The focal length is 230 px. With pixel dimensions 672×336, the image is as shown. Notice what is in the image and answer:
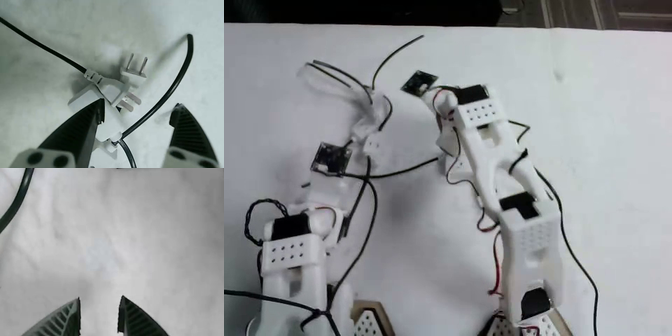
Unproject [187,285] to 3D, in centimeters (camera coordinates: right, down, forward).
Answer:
(4.4, 2.0, 14.2)

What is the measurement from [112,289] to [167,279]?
3.3 centimetres

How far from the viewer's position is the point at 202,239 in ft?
0.454

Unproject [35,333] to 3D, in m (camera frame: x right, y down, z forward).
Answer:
(-0.032, 0.035, 0.097)

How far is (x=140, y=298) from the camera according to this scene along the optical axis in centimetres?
14.2

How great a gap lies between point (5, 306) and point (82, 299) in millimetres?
51

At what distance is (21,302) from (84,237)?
5.8 cm

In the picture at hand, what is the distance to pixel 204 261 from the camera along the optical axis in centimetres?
14.0

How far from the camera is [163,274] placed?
14.1 cm

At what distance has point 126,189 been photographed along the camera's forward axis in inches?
5.35

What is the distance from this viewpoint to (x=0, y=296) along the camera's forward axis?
14.4 centimetres

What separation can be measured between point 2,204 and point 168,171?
9.9cm

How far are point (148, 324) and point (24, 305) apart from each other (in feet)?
0.264

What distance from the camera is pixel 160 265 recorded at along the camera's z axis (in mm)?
140

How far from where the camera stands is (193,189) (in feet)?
0.445

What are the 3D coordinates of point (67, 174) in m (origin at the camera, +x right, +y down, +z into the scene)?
(-0.026, -0.045, 0.136)

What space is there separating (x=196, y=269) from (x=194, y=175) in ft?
0.172

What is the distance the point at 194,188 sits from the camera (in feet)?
0.444
